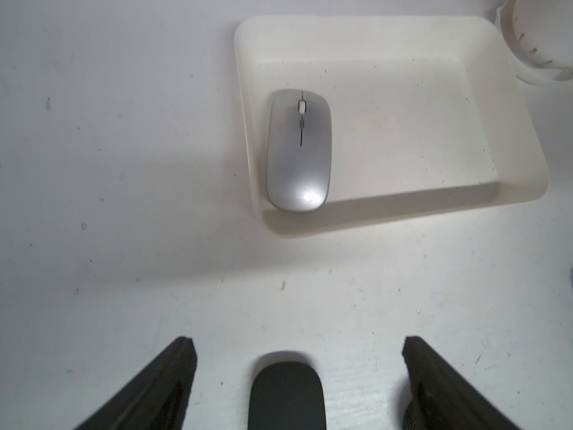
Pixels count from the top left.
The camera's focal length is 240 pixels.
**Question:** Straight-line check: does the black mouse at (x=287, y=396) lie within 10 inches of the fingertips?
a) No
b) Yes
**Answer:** b) Yes

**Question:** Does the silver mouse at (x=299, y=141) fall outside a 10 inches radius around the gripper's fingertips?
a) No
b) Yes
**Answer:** a) No

